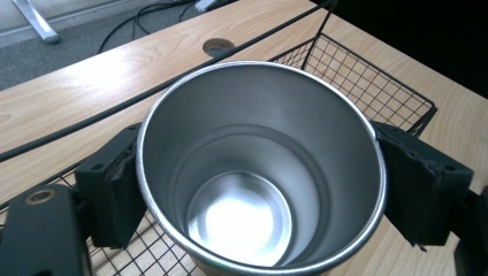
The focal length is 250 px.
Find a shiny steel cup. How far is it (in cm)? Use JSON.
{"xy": [261, 175], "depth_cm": 12.8}
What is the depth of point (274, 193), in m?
0.125
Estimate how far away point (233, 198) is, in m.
0.123
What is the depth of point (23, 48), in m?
1.196
